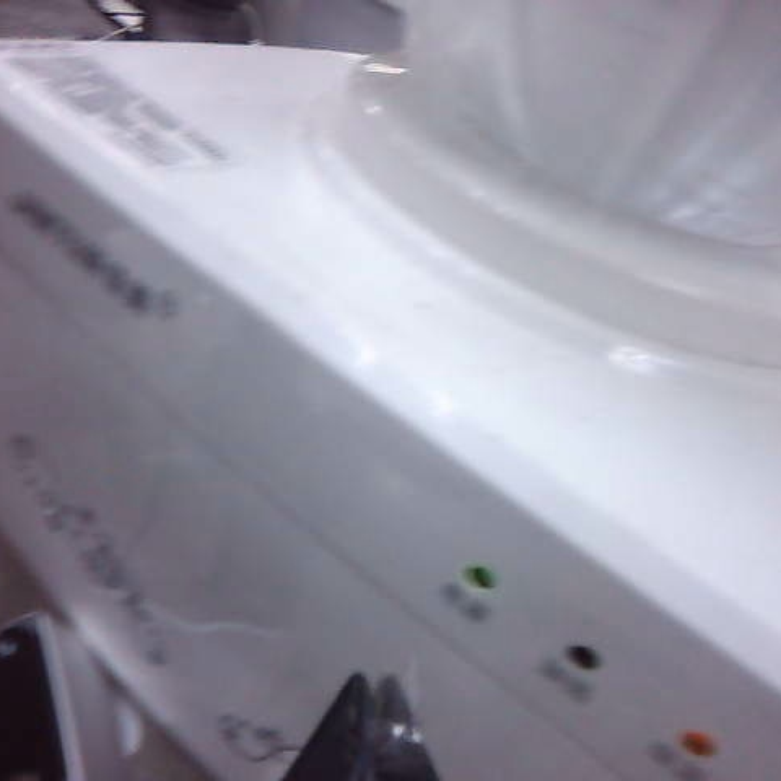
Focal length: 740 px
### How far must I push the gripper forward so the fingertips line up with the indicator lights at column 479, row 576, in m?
~0.042m

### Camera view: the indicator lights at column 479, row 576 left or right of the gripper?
right

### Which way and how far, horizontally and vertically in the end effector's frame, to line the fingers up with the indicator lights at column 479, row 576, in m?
right: 0.016m, then down: 0.025m

